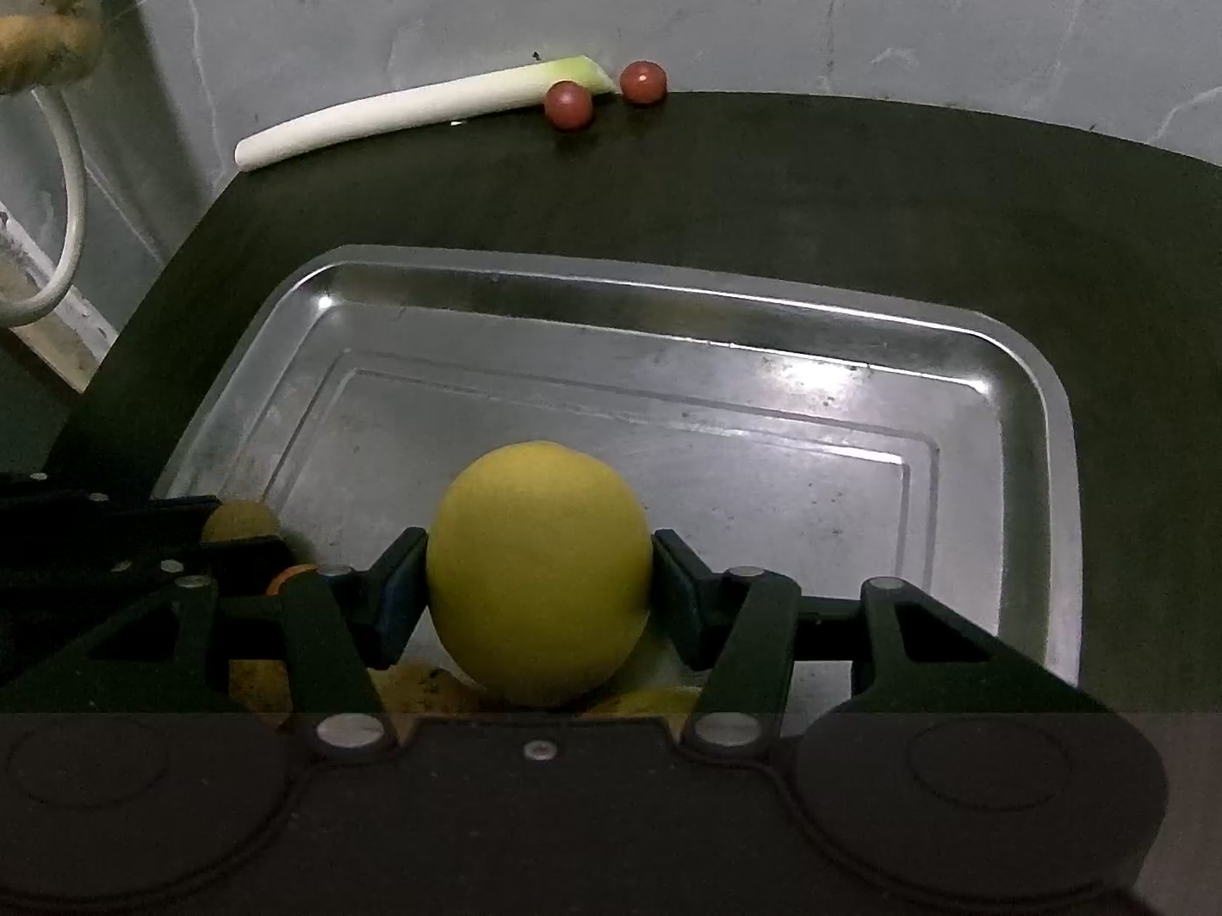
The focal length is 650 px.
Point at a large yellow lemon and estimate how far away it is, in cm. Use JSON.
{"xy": [540, 572], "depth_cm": 12.0}
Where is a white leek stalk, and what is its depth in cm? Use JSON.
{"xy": [421, 111], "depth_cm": 33.6}
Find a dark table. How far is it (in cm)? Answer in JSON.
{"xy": [790, 193], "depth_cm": 24.8}
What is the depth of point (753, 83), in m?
0.291
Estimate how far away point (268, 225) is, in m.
0.329
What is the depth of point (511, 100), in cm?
32.1
